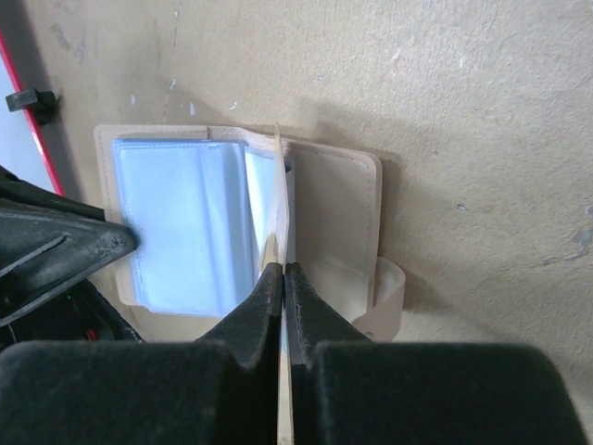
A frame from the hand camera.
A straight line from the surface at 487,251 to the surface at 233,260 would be 11.7cm long.
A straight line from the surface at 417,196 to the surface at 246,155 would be 8.0cm long.
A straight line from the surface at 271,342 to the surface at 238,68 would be 14.4cm long.
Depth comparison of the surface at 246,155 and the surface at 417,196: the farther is the surface at 246,155.
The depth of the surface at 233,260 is 19.9cm.
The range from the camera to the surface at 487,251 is 12.6cm.
